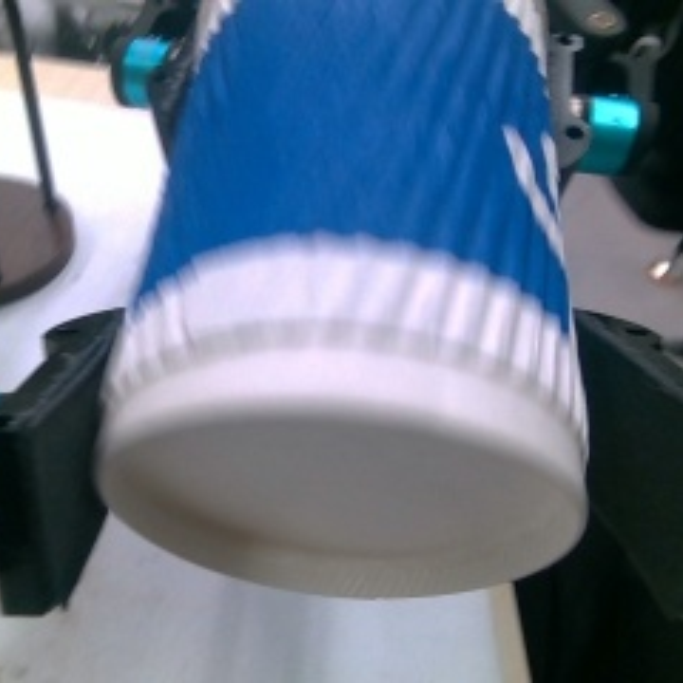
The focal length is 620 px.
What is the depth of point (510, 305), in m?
0.079
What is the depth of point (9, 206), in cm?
33.6
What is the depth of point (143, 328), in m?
0.086
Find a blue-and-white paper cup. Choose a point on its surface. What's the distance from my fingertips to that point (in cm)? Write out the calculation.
Where the fingertips would meet: pixel (344, 375), depth ≈ 11.2 cm
Blue-and-white paper cup: pixel (342, 433), depth ≈ 7.3 cm
Forward = object depth − fingertip depth = 7.3 − 11.2 = -3.9 cm
Right of the fingertips ≈ -0.4 cm
Down from the fingertips ≈ 0.5 cm
Straight-line distance = √(forward² + right² + down²) = √((-3.9)² + (-0.4)² + 0.5²) = 4.0 cm
